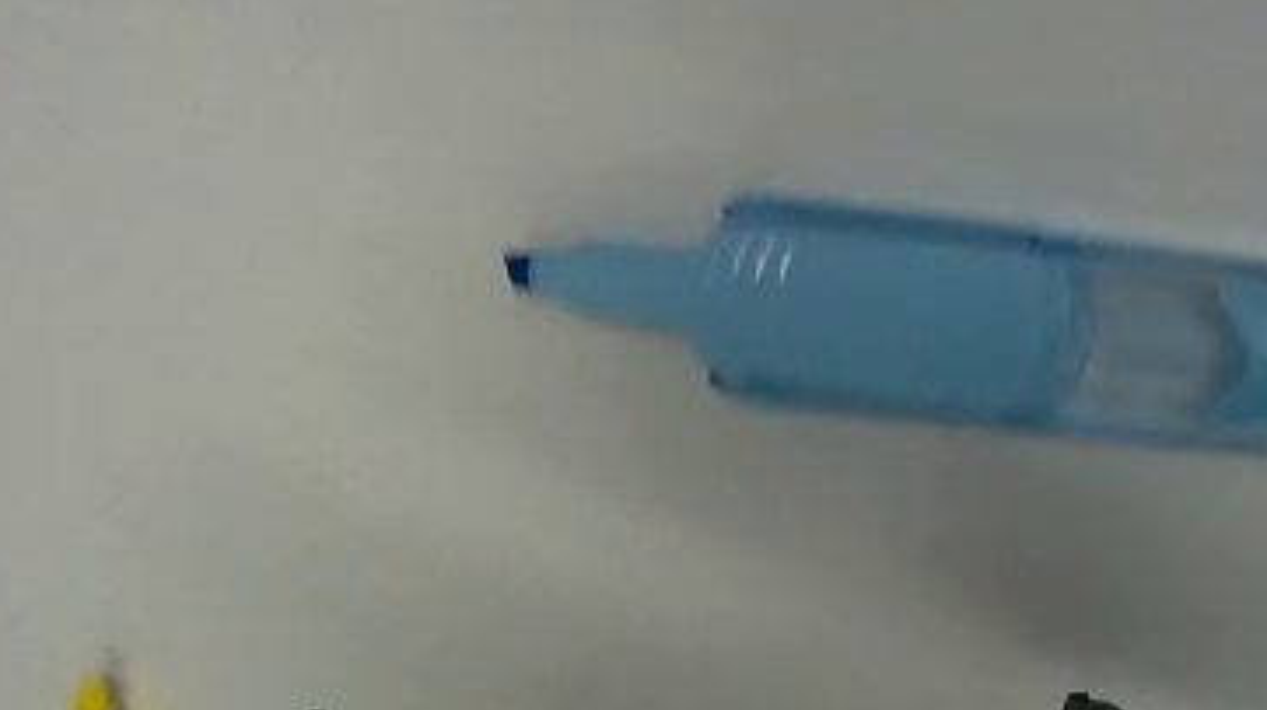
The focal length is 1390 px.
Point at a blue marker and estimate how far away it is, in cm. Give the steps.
Position in the image: (813, 306)
Opposite edges: (947, 421), (969, 226)
Size in pixels = sqrt((969 - 947)^2 + (421 - 226)^2) = 196 px
Real size: about 2.5 cm
Distance = focal length * real size / size in pixels = 1390 * 2.5 / 196 = 17.7 cm
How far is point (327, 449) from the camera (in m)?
0.222
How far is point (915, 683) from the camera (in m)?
0.196
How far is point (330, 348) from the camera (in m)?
0.218
